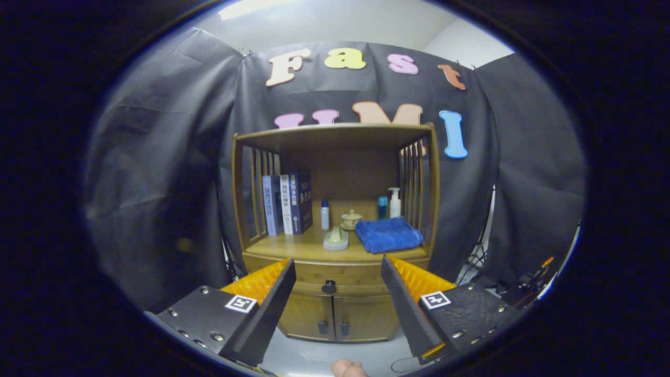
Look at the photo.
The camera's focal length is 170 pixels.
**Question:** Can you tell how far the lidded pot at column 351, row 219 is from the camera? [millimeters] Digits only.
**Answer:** 638

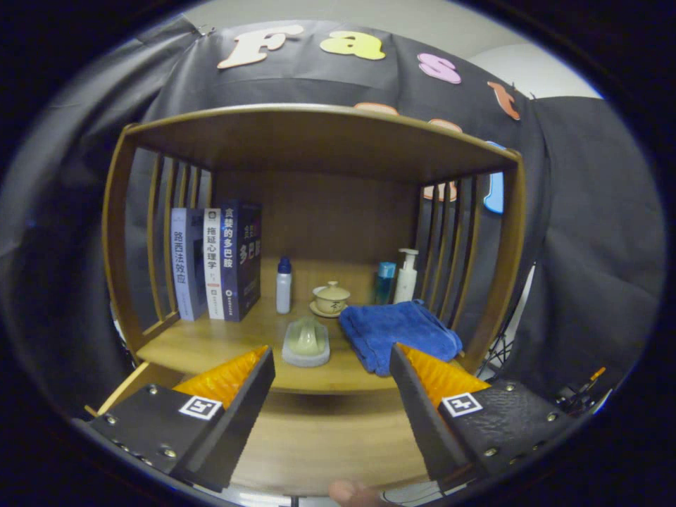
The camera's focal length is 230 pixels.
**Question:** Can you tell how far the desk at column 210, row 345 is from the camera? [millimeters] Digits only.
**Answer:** 312

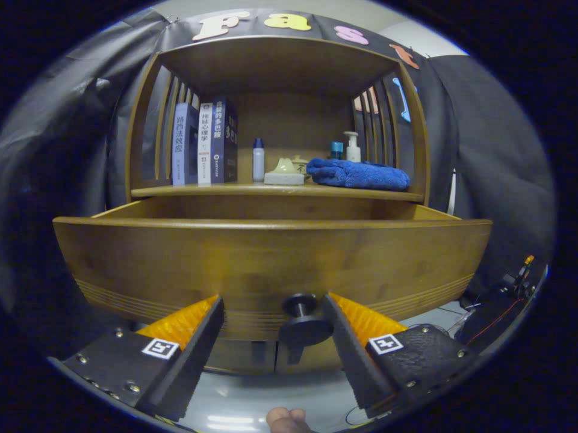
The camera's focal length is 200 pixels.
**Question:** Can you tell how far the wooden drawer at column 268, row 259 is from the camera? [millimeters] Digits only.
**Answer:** 135

